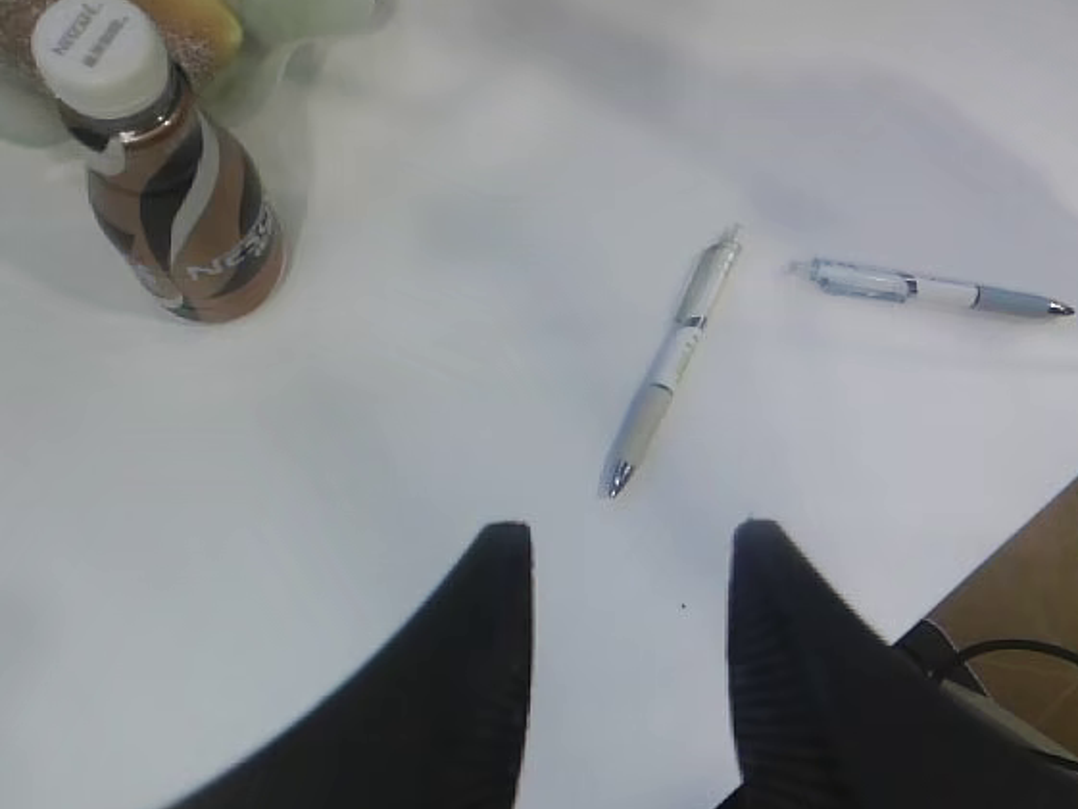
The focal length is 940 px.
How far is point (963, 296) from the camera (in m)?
0.474
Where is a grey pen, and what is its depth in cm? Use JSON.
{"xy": [715, 266], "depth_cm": 45.1}
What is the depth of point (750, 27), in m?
0.508
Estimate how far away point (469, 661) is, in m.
0.084
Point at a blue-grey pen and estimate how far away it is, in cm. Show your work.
Pixel: (838, 277)
Opposite edges: (795, 272), (1073, 312)
Size in pixels = sqrt((1073 - 795)**2 + (312 - 272)**2) = 281 px
Actual size ~ 14.4 cm
Distance from the camera = focal length * actual size / size in pixels = 940 * 14.4 / 281 = 48.2 cm
